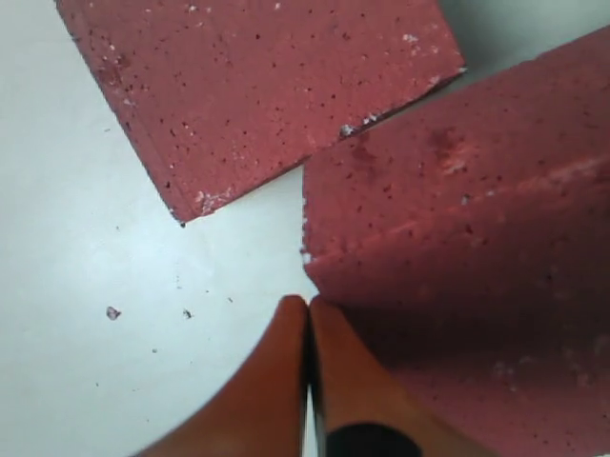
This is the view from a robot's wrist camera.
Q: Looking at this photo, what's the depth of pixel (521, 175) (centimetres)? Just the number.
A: 9.1
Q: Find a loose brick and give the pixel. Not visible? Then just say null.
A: (457, 285)
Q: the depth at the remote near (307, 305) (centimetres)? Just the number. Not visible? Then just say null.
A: null
